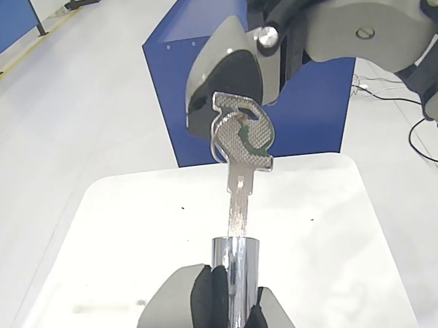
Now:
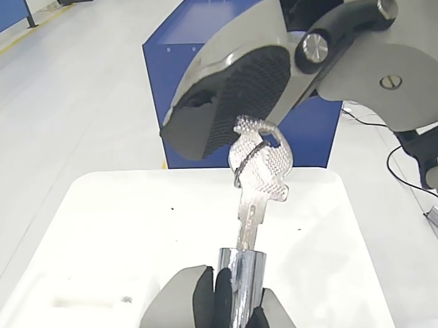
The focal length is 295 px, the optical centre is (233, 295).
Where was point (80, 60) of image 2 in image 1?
[91, 64]
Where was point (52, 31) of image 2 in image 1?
[62, 37]
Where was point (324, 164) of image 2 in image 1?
[337, 149]
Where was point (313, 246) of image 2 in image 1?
[327, 236]
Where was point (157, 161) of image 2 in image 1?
[167, 160]
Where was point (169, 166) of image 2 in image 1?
[180, 164]
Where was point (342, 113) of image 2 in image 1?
[357, 90]
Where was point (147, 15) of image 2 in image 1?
[153, 10]
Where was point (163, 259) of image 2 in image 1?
[175, 259]
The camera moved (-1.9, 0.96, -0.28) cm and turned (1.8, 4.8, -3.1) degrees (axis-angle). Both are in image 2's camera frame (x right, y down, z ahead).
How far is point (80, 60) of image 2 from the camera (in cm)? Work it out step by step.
In image 1: (91, 64)
Lens distortion: too large to triangulate
Depth ≈ 284.1 cm
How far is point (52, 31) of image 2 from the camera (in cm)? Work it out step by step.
In image 1: (62, 37)
Lens distortion: too large to triangulate
Depth ≈ 361.1 cm
